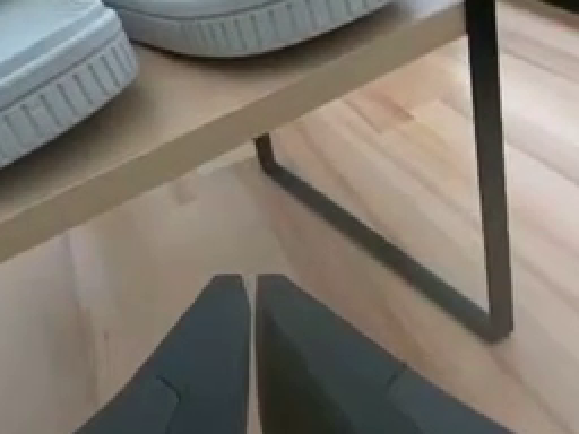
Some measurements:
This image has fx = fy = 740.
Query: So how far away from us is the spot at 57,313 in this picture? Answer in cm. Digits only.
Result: 38
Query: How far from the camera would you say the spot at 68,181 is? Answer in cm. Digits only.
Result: 19
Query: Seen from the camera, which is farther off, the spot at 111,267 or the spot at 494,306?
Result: spot at 111,267
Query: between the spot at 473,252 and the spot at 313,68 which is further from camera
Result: spot at 473,252
